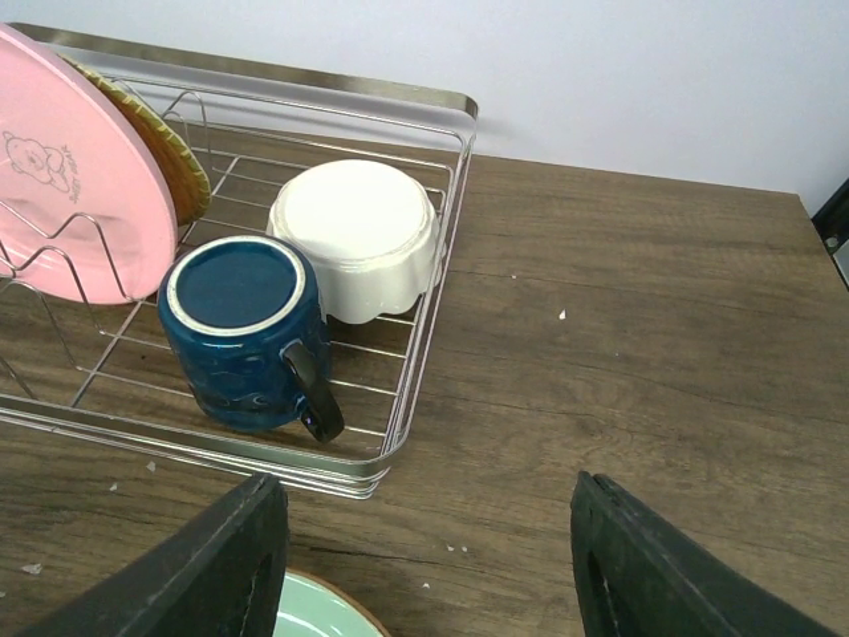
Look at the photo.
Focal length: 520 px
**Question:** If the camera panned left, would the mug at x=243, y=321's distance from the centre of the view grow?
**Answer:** No.

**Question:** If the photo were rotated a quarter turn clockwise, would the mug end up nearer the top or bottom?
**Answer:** Top.

